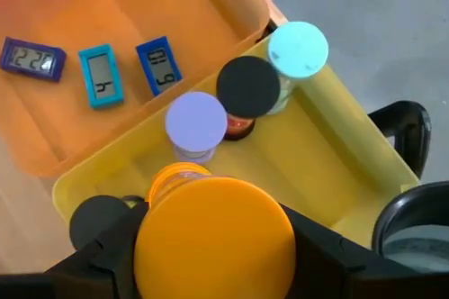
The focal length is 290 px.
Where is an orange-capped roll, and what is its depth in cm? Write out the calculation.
Location: (214, 252)
Endpoints: (136, 244), (294, 244)
Size in pixels = 294 − 136 = 158 px
Real size ≈ 4.2 cm
Distance from the camera = focal length × real size ÷ size in pixels = 290 × 4.2 ÷ 158 = 7.7 cm
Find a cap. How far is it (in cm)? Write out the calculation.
Location: (248, 81)
Endpoints: (216, 87), (279, 87)
Size in pixels = 279 − 216 = 63 px
Real size ≈ 4.4 cm
Distance from the camera = focal length × real size ÷ size in pixels = 290 × 4.4 ÷ 63 = 20.3 cm
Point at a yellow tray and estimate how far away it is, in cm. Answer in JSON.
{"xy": [317, 156], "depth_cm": 29.9}
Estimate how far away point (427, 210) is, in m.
0.167
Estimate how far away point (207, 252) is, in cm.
7.4
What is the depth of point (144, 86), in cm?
31.2
